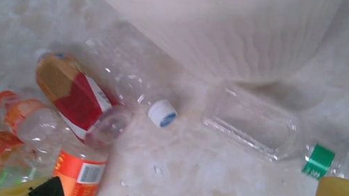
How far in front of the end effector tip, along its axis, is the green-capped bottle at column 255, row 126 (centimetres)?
21.3 cm ahead.
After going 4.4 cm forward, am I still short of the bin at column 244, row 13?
yep
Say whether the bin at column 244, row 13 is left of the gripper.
nope
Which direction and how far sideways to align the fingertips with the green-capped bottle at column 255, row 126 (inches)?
Roughly 3.2 in right.
